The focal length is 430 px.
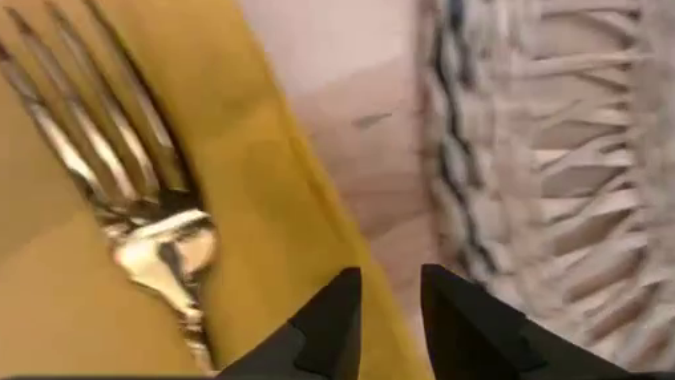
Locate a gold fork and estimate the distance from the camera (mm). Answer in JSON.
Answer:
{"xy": [144, 193], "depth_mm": 108}

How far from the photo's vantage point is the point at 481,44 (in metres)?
0.12

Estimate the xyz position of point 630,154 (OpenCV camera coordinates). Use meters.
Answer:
(0.090, -0.011, 0.129)

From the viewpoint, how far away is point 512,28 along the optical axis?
11.6 cm

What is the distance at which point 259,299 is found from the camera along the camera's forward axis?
0.12m

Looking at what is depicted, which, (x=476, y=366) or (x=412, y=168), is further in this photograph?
(x=412, y=168)

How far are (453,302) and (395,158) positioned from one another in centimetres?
5.0

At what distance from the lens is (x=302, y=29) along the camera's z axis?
0.364 feet

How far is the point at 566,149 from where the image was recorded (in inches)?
4.91

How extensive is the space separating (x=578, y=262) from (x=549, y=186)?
2.7 centimetres

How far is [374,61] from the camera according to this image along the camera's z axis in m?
0.11

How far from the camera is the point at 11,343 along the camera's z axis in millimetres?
108

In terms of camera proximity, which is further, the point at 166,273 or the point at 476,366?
the point at 166,273

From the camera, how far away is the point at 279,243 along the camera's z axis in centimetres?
11.7

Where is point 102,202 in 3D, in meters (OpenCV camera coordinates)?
(-0.057, 0.003, 0.107)

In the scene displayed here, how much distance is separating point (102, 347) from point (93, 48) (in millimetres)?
75

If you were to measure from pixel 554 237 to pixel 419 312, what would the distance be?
4.8 centimetres

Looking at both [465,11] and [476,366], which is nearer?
[476,366]
